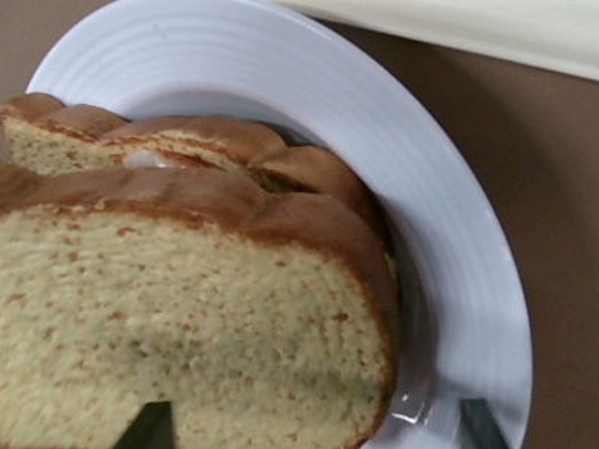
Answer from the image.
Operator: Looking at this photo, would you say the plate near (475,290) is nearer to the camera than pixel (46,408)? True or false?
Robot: true
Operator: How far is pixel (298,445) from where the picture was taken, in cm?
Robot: It's roughly 17.4 centimetres from the lens.
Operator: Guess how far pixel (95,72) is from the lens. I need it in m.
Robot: The camera is 0.207 metres from pixel (95,72).
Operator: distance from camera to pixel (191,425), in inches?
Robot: 7.1 inches or so.
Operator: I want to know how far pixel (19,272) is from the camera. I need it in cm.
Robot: The depth is 16.3 centimetres.
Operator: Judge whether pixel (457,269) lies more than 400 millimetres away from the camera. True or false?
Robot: false
